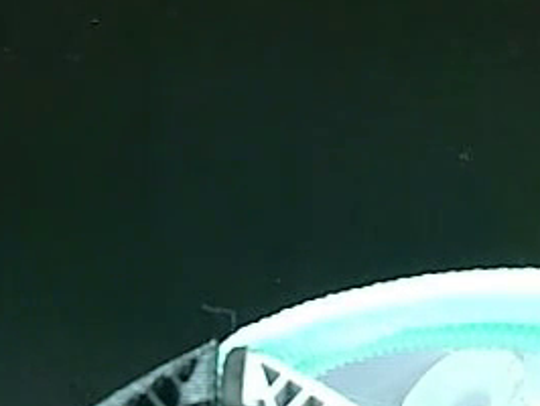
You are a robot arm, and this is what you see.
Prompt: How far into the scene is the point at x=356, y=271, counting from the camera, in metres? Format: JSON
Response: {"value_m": 0.263}

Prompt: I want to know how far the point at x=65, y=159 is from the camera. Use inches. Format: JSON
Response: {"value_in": 10.8}

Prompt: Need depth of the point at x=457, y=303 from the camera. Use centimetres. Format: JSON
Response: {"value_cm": 15.0}

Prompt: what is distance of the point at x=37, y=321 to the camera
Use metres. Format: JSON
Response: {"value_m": 0.270}

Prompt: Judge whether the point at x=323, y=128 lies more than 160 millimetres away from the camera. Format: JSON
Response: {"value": true}

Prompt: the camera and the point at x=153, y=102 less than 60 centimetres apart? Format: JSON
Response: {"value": true}

